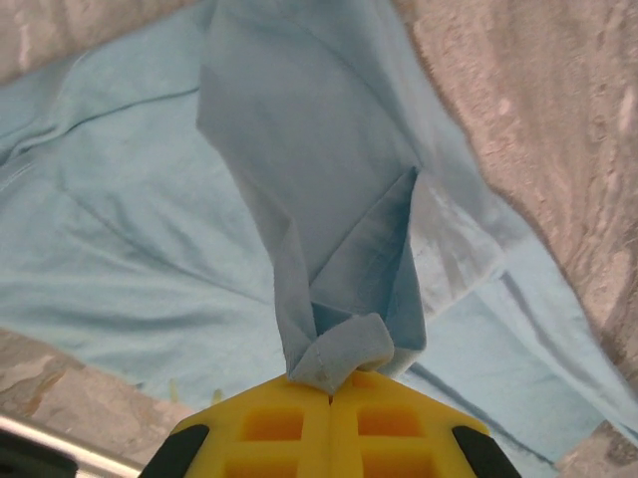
Prompt: Which object, the point at 164,388 or the point at 323,35, has more distance to the camera? Reply in plain English.
Response: The point at 164,388 lies farther out.

Prompt: I want to know how far the point at 211,237 is from the camera. Reply in plain English.
Response: 0.234 meters or so.

Prompt: Can you tell how much farther the camera is from the point at 487,199 than from the point at 258,57? Reply in plain English.
Response: That's about 0.080 meters.

Prompt: how far away is the point at 128,235 from the camera in this shot
Reply in plain English.
Response: It's about 0.219 meters away.

